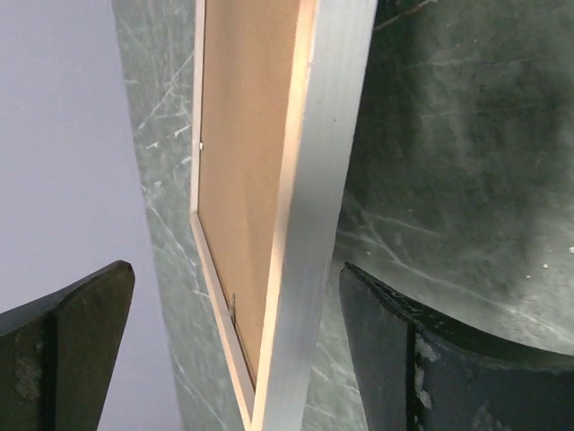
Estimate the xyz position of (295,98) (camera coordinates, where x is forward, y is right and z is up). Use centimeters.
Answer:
(12.8, 0.2, 3.8)

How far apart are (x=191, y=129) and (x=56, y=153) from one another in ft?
0.812

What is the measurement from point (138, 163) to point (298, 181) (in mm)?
568

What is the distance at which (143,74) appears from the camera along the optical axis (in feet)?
1.862

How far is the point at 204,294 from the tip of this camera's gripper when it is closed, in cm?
39.8

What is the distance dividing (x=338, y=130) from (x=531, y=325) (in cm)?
17.3

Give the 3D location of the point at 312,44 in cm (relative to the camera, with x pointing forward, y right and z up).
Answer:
(12.0, 0.8, 5.2)

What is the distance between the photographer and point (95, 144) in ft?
1.973

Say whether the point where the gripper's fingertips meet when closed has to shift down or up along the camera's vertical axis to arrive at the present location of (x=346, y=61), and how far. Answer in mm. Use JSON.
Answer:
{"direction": "up", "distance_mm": 68}

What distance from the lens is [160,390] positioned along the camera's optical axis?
0.655m

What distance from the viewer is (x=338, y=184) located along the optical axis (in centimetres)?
14.0

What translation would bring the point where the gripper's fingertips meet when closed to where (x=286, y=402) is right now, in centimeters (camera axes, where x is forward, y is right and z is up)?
(1.9, 2.0, -6.3)

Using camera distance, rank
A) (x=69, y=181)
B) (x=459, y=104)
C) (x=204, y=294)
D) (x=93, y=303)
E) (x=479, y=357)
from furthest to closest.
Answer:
(x=69, y=181)
(x=204, y=294)
(x=459, y=104)
(x=93, y=303)
(x=479, y=357)

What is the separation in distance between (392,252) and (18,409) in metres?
0.251

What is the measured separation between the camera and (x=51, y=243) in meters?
0.555

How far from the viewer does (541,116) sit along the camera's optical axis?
206mm

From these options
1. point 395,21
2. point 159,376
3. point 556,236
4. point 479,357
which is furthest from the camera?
point 159,376

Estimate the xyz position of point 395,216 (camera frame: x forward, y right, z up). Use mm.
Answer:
(280, 75, -1)

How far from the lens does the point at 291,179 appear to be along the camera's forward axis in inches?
5.31

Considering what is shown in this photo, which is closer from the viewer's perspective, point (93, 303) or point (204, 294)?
point (93, 303)

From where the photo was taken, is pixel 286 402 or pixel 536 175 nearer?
pixel 286 402

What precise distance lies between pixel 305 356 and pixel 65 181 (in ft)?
1.805

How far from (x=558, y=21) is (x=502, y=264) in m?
0.125

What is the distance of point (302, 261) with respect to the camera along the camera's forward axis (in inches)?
5.72

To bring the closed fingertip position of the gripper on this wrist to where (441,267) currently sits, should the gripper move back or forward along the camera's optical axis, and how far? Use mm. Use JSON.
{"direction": "forward", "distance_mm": 111}

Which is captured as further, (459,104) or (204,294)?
(204,294)

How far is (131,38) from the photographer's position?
581mm
